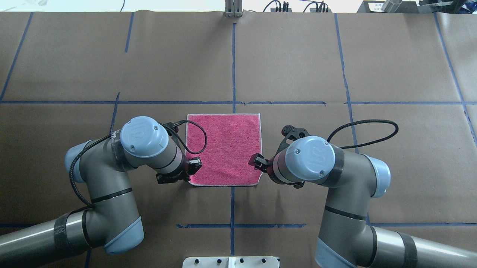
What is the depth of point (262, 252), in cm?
73.3
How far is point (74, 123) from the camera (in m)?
0.861
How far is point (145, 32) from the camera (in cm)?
99.3
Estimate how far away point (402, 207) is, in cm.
78.2
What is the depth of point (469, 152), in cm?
84.4
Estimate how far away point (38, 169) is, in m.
0.806
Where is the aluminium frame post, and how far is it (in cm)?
(233, 8), 99.2 cm
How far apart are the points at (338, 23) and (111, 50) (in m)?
0.877
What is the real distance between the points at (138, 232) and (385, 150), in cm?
76.0
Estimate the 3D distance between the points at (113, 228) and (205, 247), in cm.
32.6
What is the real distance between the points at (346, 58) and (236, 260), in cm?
79.0
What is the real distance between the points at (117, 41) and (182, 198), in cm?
64.6
